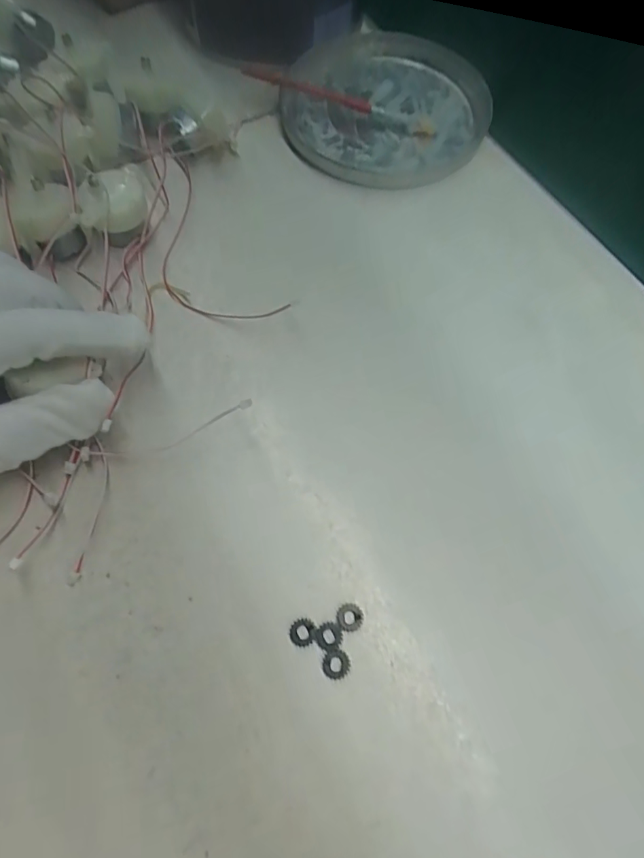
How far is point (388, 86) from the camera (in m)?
0.316
